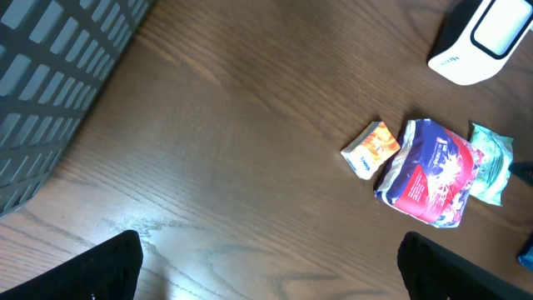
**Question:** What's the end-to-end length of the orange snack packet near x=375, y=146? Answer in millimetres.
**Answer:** 73 millimetres

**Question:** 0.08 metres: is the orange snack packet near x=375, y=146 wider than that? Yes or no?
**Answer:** No

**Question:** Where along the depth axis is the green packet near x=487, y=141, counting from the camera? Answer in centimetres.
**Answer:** 43.7 centimetres

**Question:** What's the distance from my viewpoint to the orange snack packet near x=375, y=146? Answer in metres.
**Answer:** 0.383 metres

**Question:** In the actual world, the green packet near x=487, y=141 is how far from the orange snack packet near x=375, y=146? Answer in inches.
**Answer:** 8.4 inches

